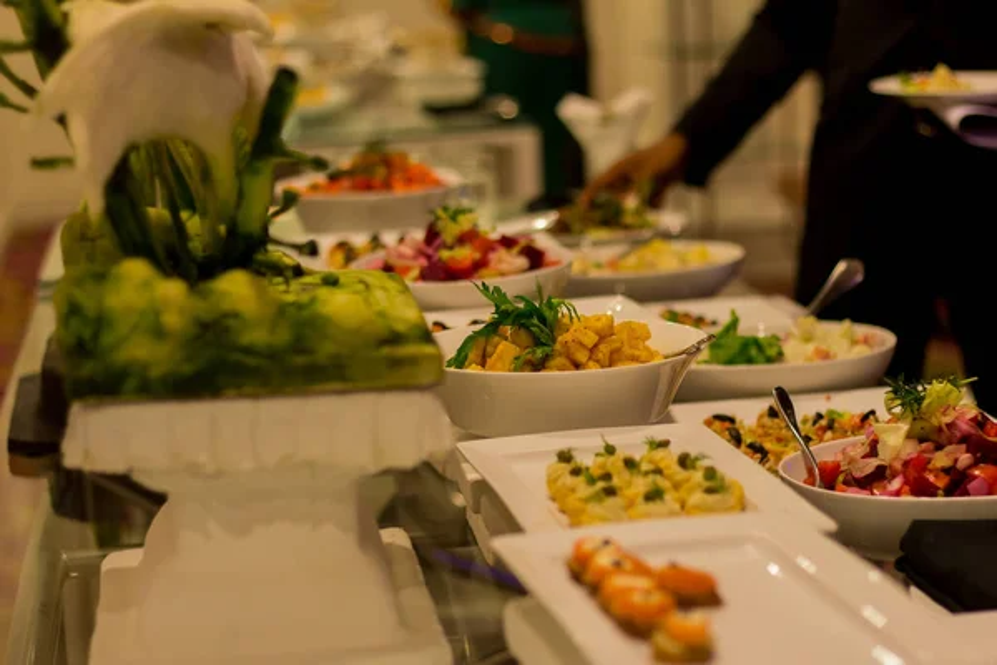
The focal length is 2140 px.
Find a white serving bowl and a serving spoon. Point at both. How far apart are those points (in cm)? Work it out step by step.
White serving bowl: at (567, 389), depth ≈ 215.7 cm
Serving spoon: at (796, 433), depth ≈ 212.5 cm
Gap in the image plane ≈ 23.0 cm
Depth gap = 215.7 − 212.5 = 3.2 cm
Total distance = √(gap in the image plane² + depth gap²) = √(23.0² + 3.2²) = 23.2 cm
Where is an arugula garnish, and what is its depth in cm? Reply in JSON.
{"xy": [519, 318], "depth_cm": 225.6}
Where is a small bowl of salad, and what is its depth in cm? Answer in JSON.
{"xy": [469, 261], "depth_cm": 264.4}
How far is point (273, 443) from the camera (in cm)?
180.7
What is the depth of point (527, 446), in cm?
204.5
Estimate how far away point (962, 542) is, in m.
1.90
